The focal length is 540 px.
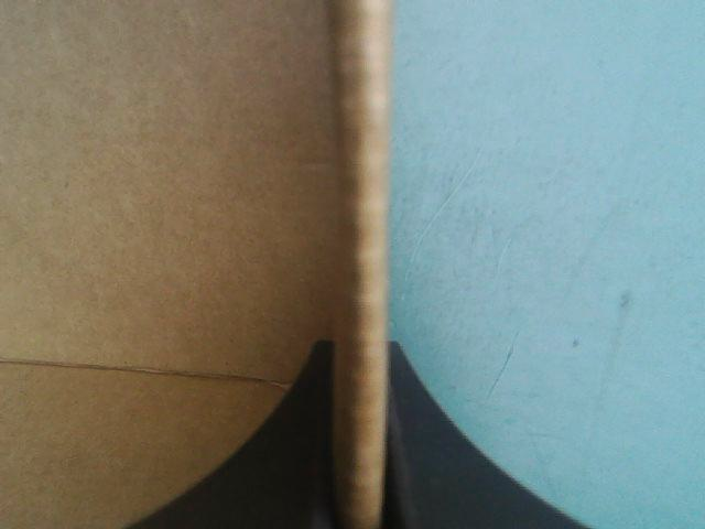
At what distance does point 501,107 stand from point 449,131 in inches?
1.35

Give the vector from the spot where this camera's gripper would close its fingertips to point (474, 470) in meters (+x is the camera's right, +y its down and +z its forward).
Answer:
(0.015, -0.001, -0.048)

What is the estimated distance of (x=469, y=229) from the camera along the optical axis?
31.6cm

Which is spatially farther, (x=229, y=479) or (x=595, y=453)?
(x=595, y=453)

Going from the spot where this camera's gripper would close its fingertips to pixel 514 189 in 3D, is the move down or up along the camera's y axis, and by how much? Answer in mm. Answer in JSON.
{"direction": "up", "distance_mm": 61}

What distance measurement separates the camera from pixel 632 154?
320 millimetres

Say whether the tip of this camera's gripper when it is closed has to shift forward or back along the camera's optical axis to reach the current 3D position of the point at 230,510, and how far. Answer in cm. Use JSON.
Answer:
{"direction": "back", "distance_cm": 6.0}

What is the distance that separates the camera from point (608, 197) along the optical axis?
0.317 meters

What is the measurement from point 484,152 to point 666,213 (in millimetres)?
109

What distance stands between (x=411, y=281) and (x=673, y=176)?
0.537 ft

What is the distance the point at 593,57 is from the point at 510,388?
0.202m

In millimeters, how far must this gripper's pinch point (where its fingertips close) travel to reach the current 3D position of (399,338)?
190

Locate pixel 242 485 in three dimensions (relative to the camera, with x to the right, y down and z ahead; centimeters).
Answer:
(-1.4, 3.1, 6.9)

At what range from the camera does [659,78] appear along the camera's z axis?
32.7 centimetres

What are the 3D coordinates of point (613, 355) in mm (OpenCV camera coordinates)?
(145, 65, 304)

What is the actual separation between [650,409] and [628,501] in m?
0.050

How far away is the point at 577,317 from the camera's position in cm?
30.8

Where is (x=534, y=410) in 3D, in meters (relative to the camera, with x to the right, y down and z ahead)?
(0.101, 0.094, 0.301)

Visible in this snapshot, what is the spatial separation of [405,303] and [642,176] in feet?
0.512

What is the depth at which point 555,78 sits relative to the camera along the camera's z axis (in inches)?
12.93

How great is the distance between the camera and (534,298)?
310 mm

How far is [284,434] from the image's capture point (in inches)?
3.24

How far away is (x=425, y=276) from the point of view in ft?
1.027

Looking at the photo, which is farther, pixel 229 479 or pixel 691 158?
pixel 691 158

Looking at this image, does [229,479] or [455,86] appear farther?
[455,86]
